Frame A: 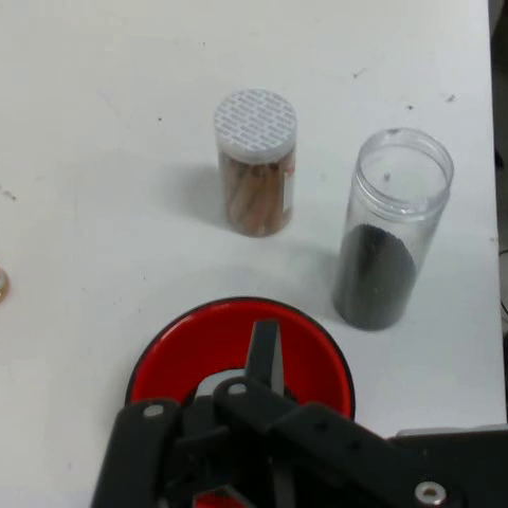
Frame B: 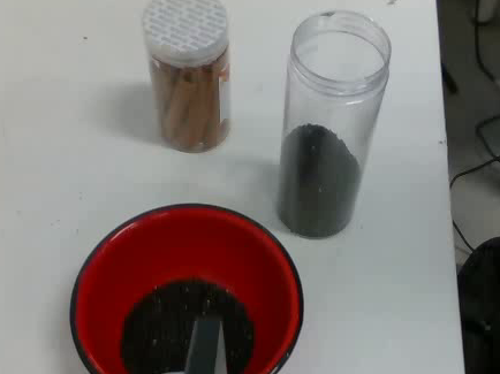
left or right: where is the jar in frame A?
Right.
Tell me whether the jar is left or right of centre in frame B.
Right.
